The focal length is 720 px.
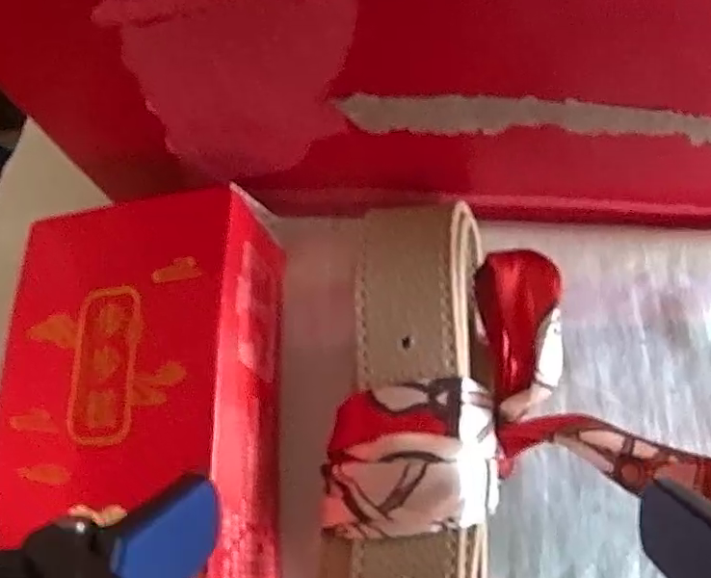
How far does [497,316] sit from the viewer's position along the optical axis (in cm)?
18.9

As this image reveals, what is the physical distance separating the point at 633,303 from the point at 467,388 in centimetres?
6.4

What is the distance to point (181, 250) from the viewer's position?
20.3 centimetres

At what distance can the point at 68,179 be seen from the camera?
0.291 m

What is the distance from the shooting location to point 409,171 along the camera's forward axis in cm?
20.7

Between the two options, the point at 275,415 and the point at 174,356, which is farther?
the point at 275,415

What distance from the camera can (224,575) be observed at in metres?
0.169

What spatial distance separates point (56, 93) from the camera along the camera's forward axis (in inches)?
7.57

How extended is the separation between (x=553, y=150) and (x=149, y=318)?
12.1cm

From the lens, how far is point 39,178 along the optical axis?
29.8cm

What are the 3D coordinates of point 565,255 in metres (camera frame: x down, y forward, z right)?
(-0.011, 0.216, 0.065)

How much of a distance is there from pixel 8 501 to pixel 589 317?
0.182m

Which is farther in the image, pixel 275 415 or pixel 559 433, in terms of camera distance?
pixel 275 415

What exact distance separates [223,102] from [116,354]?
0.076m

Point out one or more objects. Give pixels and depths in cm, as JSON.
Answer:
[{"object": "big open red box", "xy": [511, 94], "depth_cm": 16.5}, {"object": "red patterned ribbon", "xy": [442, 457], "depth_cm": 17.2}, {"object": "small red carton", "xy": [135, 402], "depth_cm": 18.9}, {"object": "coiled beige belt", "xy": [405, 303], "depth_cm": 18.9}]

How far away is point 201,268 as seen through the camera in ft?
0.652

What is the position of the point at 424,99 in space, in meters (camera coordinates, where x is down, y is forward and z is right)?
(-0.047, 0.172, 0.016)
